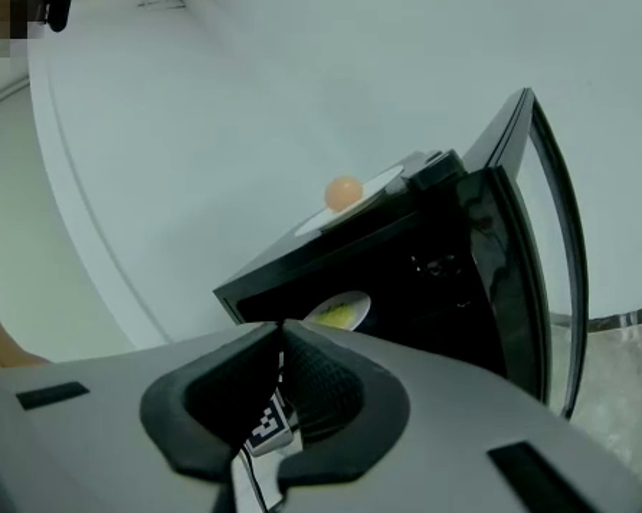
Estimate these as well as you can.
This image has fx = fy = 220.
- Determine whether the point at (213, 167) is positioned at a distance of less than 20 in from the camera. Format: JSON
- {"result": false}
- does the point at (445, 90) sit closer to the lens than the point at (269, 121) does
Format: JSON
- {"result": true}
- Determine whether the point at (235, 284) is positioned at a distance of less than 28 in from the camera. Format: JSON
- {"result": true}
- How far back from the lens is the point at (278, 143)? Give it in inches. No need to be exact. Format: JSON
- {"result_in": 36}
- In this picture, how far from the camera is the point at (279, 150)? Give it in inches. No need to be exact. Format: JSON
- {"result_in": 36}
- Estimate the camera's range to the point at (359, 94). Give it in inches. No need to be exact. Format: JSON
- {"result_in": 26}
